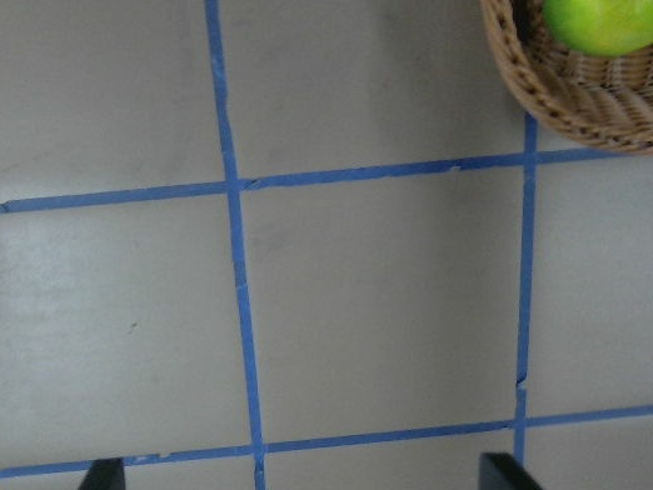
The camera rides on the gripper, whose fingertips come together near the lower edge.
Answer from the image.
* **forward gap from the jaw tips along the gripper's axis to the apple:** 223 mm
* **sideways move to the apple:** 201 mm right
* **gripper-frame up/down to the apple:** 196 mm up
